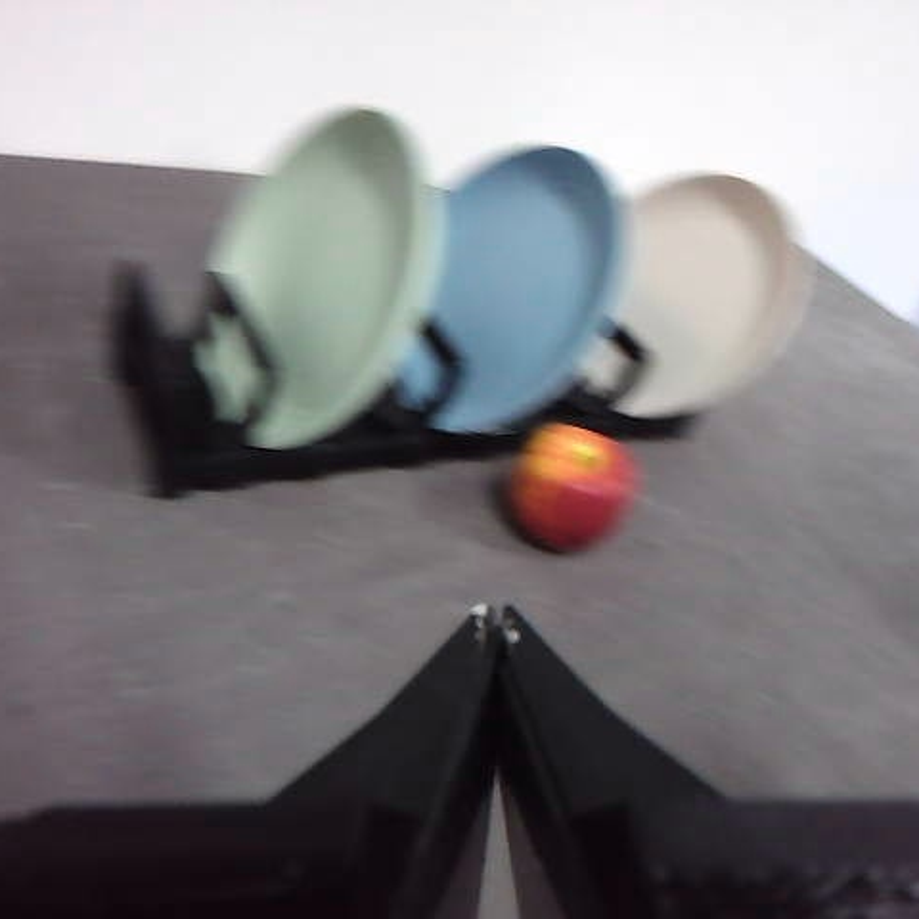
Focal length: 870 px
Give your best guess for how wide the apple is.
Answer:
6.9 centimeters
